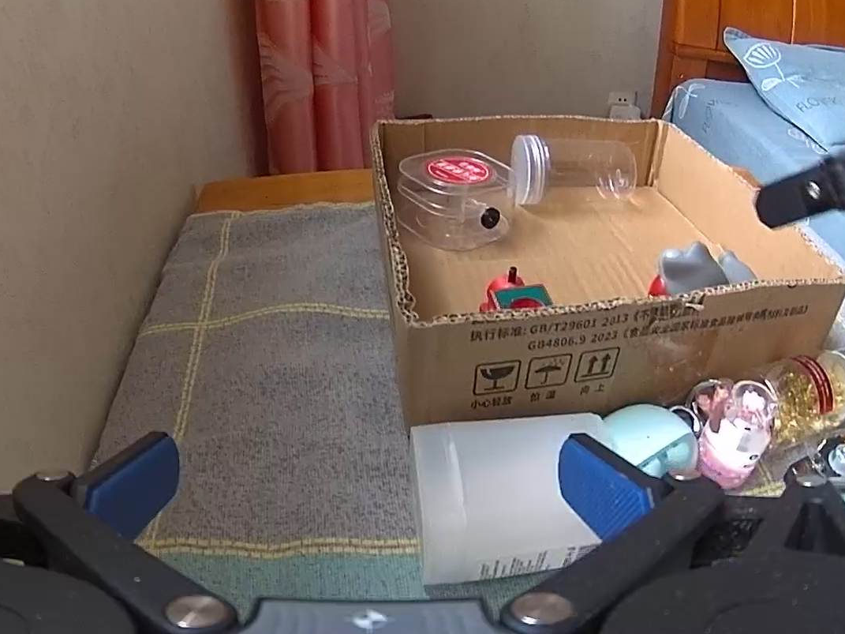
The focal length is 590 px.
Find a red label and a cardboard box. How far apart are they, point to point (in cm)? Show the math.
Red label: pixel (447, 169), depth ≈ 39.6 cm
Cardboard box: pixel (610, 343), depth ≈ 24.8 cm
Gap across the image ≈ 12.1 cm
Depth gap = 39.6 - 24.8 = 14.8 cm
Total distance = √(gap across the image² + depth gap²) = √(12.1² + 14.8²) = 19.1 cm
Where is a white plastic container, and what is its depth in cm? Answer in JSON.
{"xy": [491, 512], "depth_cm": 20.4}
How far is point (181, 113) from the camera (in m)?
0.482
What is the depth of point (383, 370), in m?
0.318
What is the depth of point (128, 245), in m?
0.360
